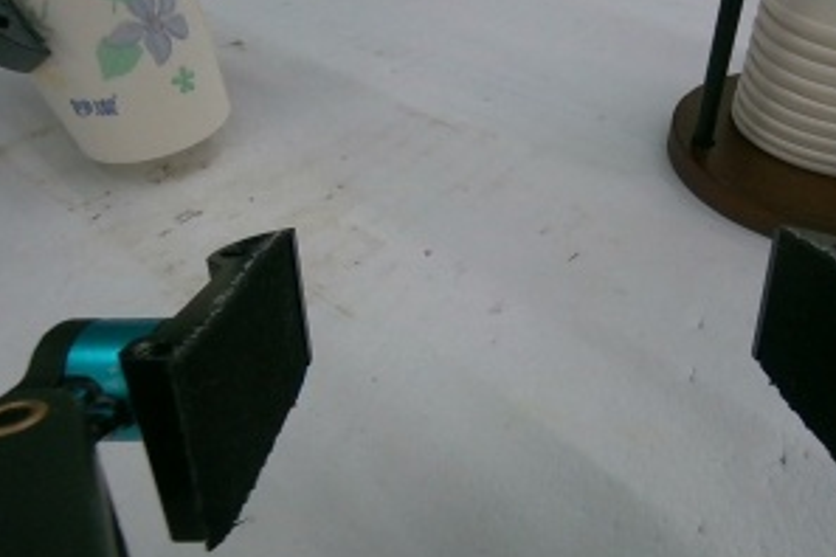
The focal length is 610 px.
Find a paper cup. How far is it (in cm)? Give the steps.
Pixel: (130, 80)
Opposite edges: (35, 72), (200, 17)
Size in the image = √((200 - 35)² + (72 - 17)²) = 174 px
True size ≈ 5.2 cm
Depth = focal length · true size / size in the image = 610 · 5.2 / 174 = 18.2 cm
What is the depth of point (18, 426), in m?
0.061
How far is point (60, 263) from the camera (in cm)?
18.7
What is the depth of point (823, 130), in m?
0.189
